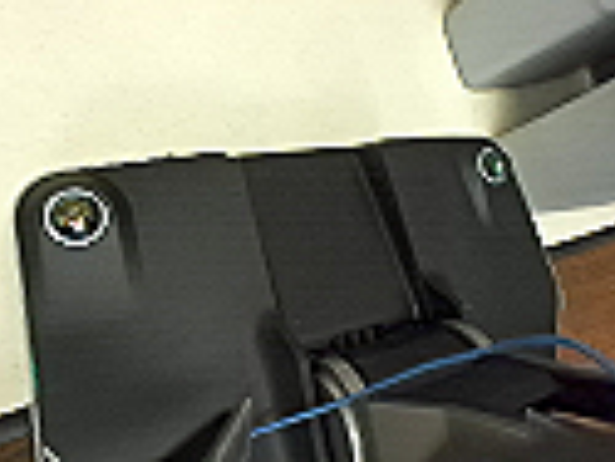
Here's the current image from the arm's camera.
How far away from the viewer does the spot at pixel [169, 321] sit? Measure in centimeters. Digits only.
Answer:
43
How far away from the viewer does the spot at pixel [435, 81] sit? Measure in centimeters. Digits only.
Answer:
94
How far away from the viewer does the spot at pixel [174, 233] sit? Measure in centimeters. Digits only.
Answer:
46
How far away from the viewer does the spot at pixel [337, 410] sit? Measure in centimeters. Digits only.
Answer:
38
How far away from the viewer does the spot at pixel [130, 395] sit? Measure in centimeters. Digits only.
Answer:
41
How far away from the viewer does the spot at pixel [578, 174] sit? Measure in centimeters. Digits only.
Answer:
83
